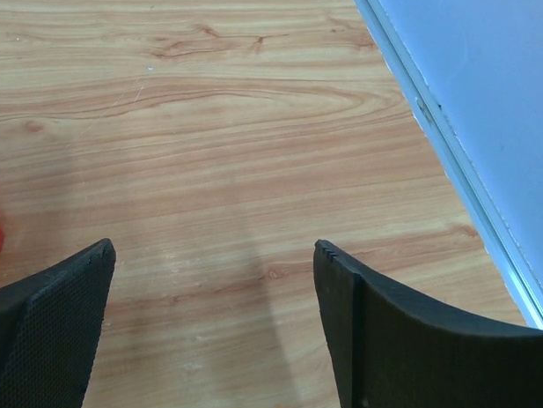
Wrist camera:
**How far from the camera would you say the point at (143, 191) is, in cm? Roughly is fine. Spell it out.**
Twenty-one centimetres.

**What's the range from the camera to the point at (259, 18), in cm? Roughly is fine. Spell it out.**
Twenty-nine centimetres.

**What's the camera's distance to the point at (104, 85), in cm? Roughly is fine. Spell it out.**
Twenty-three centimetres.

**I'd like the distance from the camera to the point at (313, 136). In cm, please. Roughly is fine. Spell it out.**
Twenty-six centimetres.

**how far the point at (137, 262) from the point at (313, 136)
In cm, please. Roughly is fine. Spell it out.**
Fourteen centimetres.

**Tell me the distance from the camera to the point at (137, 262). In cm, please. Roughly is fine. Spell it out.**
Nineteen centimetres.

